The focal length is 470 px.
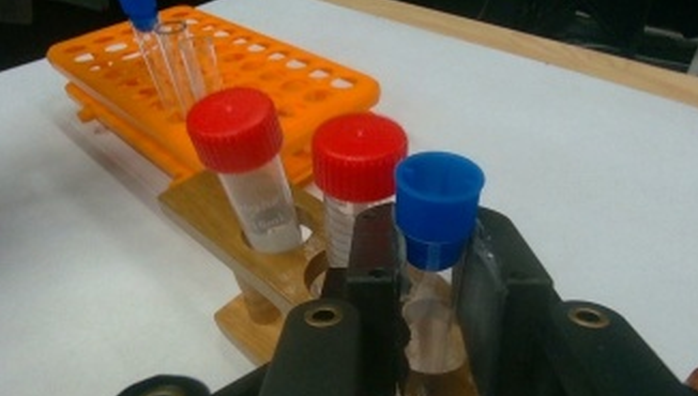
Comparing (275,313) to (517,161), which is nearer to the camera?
(275,313)

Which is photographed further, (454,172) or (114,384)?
(114,384)

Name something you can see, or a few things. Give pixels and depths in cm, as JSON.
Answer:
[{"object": "wooden rack", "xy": [251, 253], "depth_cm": 14.0}, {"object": "blue-capped tube", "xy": [433, 242], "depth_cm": 7.5}]

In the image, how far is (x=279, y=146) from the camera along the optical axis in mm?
114

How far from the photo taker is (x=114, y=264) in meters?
0.26

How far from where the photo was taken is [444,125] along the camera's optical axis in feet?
1.12

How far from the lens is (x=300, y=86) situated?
308mm

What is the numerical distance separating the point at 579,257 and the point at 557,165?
0.265 ft

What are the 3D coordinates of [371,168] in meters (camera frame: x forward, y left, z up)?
(0.094, -0.005, 0.006)

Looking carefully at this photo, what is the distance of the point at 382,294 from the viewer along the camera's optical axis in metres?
0.07

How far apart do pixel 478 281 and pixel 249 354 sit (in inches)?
5.78

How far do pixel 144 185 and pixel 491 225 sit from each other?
0.918 ft

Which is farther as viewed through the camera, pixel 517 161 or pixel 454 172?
pixel 517 161

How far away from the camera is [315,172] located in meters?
0.10

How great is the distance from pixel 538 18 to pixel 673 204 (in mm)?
1737

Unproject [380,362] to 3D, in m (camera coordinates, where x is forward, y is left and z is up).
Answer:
(0.077, -0.005, -0.028)

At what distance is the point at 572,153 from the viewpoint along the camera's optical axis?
0.995 ft

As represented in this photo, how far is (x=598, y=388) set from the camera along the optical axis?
2.01 inches
